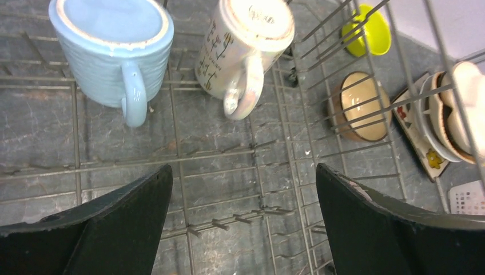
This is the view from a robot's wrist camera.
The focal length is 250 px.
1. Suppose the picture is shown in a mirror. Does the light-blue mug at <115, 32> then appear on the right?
yes
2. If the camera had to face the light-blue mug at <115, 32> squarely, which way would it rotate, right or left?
left
